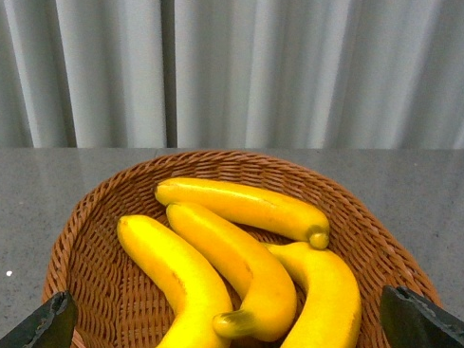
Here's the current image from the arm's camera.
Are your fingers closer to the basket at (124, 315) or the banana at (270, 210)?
The basket
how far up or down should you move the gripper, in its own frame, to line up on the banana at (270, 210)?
11.0 cm down
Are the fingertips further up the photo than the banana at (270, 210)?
No
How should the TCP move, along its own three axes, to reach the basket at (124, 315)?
5.6 cm to the left, then 14.6 cm down, then 13.9 cm forward
